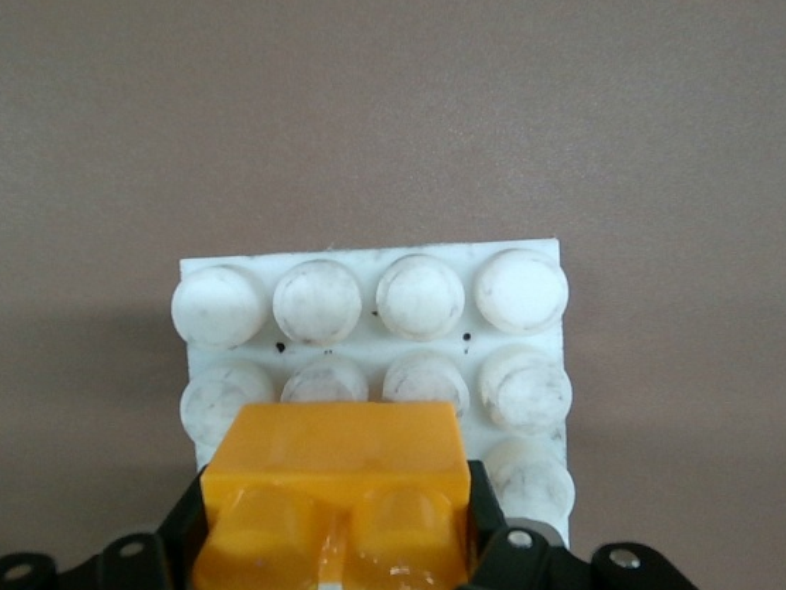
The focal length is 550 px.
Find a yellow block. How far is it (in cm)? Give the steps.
Location: (335, 491)
Opposite edges: (205, 506), (465, 506)
Apparent size = 465 - 205 = 260 px
Actual size ≈ 5.9 cm
Distance = focal length × actual size / apparent size = 550 × 5.9 / 260 = 12.5 cm
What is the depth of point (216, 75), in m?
0.186
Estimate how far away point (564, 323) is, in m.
0.191
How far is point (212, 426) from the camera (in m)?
0.169
